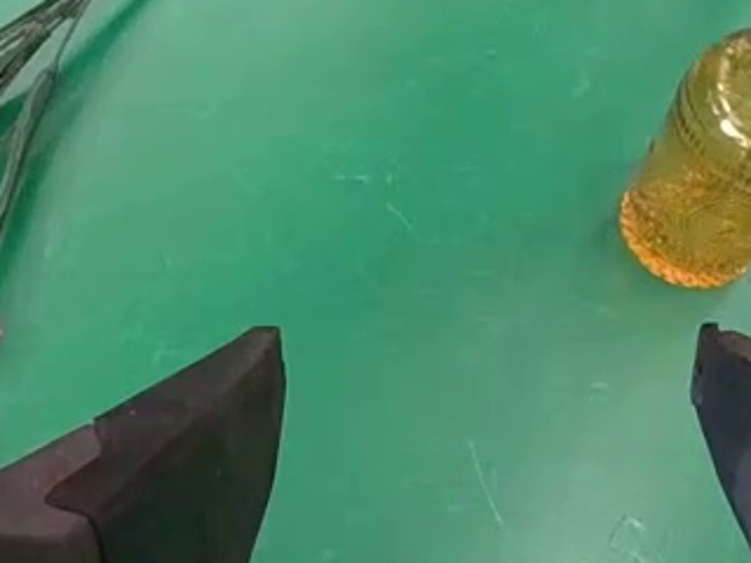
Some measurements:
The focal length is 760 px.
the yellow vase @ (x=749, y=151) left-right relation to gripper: right
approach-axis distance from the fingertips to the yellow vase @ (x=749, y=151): 0.16 meters
